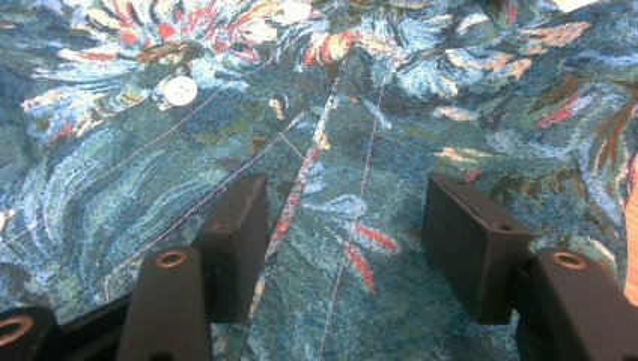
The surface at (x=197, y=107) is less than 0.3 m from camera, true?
yes
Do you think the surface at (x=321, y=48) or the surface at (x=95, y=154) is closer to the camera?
the surface at (x=95, y=154)
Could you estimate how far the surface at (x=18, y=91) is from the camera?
0.139 m
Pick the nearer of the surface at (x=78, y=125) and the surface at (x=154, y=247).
the surface at (x=154, y=247)
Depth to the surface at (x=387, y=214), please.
0.097 m
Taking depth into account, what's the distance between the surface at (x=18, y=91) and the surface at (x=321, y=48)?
0.131 m
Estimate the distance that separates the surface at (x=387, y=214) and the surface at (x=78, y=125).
0.125 m
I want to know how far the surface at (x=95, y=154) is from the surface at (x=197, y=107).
0.042 m
